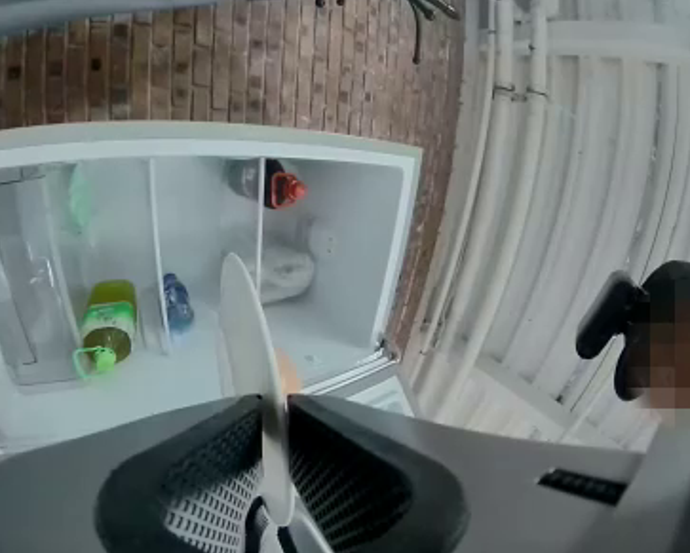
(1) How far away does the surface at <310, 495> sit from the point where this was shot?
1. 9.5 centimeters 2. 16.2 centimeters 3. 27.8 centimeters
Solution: 1.
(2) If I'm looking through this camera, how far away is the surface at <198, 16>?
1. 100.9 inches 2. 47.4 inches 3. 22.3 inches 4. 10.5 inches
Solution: 3.
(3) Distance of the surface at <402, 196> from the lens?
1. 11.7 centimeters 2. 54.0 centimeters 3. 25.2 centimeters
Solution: 2.
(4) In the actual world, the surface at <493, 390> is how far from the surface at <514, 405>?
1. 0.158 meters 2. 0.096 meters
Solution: 1.
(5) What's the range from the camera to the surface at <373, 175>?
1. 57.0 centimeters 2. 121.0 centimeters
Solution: 1.
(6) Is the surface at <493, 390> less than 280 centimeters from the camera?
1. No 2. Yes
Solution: 2.
